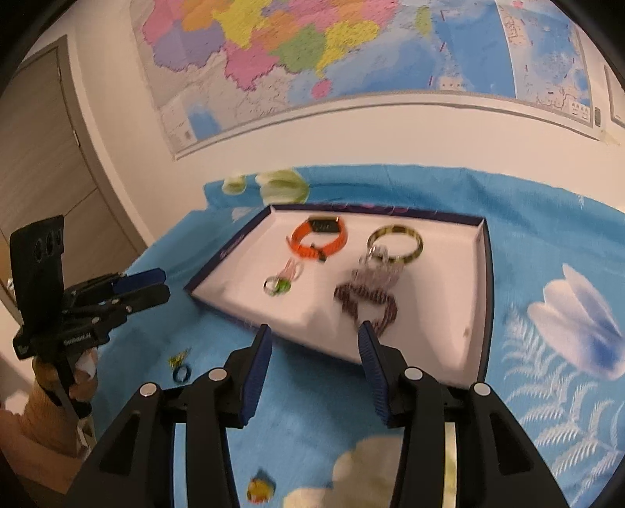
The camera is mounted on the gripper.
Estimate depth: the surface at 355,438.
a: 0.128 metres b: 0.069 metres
a
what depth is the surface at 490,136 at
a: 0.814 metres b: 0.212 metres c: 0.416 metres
b
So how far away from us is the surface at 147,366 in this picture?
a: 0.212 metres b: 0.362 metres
a
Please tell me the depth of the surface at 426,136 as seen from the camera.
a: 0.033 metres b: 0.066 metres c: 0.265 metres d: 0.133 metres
c
